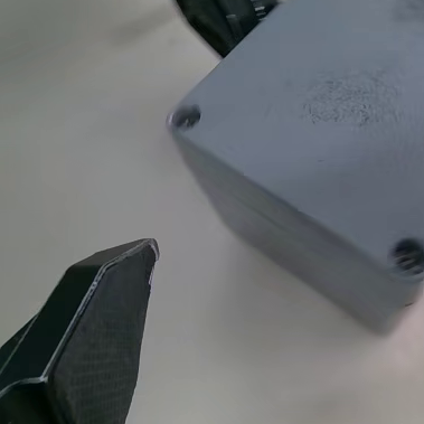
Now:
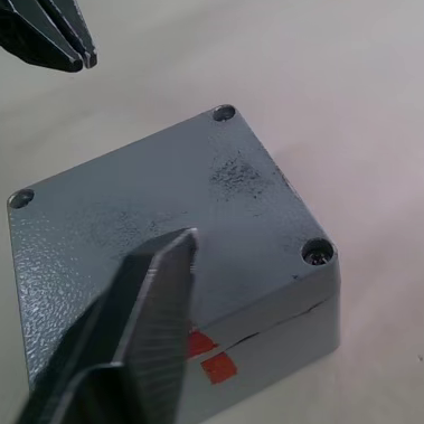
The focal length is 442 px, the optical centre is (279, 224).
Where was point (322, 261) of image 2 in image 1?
moved
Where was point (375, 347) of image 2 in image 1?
out of view
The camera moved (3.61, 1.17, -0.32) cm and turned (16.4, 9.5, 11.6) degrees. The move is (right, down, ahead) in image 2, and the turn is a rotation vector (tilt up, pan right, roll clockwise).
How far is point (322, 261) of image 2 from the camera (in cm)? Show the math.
Same point in image 1: it moved, so can't triangulate
Depth ~ 10.8 cm
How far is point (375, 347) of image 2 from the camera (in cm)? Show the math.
Same point in image 1: out of view, so can't triangulate
Depth ~ 14.7 cm
